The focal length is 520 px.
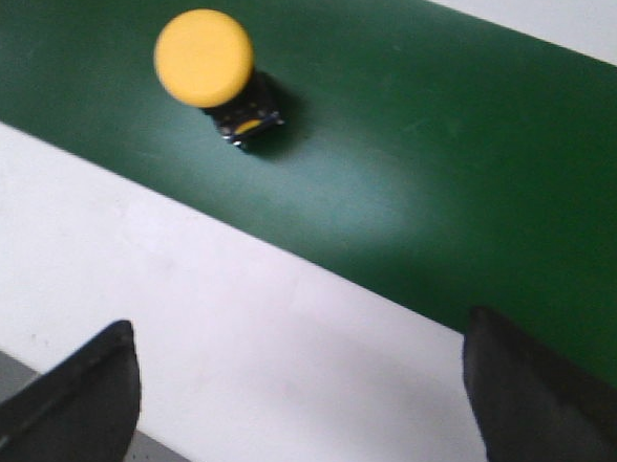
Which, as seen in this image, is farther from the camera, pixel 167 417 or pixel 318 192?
pixel 167 417

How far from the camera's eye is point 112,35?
11.18 inches

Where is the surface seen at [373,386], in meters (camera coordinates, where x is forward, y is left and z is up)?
(0.325, -0.040, -0.096)

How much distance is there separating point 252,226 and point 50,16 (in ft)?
0.554

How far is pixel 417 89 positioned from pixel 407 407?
0.189 metres

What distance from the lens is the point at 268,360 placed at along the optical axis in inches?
13.12

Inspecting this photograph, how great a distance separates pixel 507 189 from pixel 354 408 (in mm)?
163

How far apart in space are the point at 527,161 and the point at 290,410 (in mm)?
203

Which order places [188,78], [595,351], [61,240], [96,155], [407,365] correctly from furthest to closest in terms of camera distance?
[61,240]
[407,365]
[96,155]
[595,351]
[188,78]

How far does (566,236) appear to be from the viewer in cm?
25.2

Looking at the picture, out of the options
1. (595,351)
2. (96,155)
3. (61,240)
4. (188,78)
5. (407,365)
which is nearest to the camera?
(188,78)

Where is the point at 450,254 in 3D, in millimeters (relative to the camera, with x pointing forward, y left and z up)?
(257, -70, -11)

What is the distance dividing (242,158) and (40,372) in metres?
0.214

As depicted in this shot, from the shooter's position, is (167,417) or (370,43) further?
(167,417)

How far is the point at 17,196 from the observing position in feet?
1.177

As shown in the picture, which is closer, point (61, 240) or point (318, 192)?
point (318, 192)

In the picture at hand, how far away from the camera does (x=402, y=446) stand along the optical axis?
0.321 meters

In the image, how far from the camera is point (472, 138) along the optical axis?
0.259m

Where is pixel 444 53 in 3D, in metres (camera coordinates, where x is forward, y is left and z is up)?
(0.262, -0.069, 0.090)

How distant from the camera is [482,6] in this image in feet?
1.061

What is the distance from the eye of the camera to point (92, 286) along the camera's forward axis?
349 mm

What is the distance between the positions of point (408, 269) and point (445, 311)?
26 millimetres

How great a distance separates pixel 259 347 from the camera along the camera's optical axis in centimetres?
33.4
